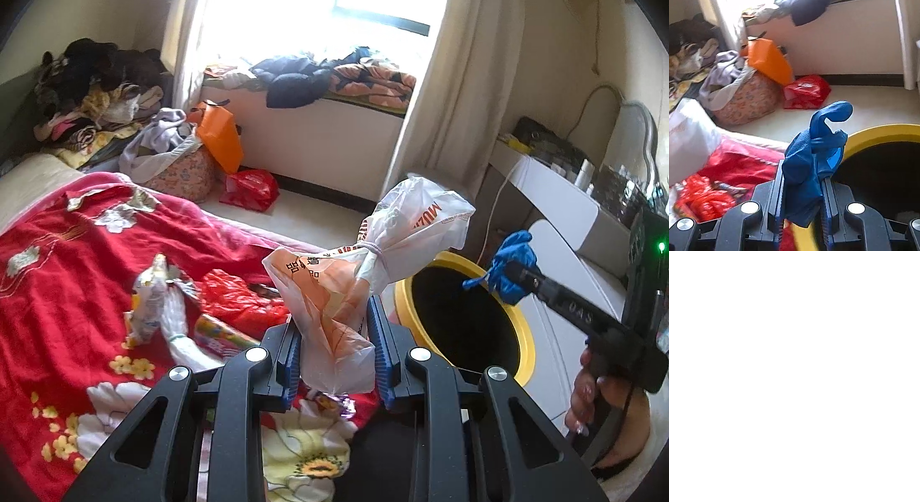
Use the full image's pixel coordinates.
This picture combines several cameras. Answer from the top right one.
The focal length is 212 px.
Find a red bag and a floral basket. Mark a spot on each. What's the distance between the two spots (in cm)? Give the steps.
Red bag: at (806, 92), depth ≈ 154.0 cm
Floral basket: at (749, 99), depth ≈ 153.8 cm
Gap across the image ≈ 42.5 cm
Depth gap = 154.0 - 153.8 = 0.2 cm
Straight-line distance = √(gap across the image² + depth gap²) = √(42.5² + 0.2²) = 42.5 cm
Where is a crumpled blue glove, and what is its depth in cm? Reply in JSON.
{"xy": [811, 161], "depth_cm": 10.3}
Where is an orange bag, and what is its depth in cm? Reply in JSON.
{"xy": [770, 61], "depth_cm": 154.8}
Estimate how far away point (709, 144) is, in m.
0.152
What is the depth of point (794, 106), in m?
1.612
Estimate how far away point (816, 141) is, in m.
0.111
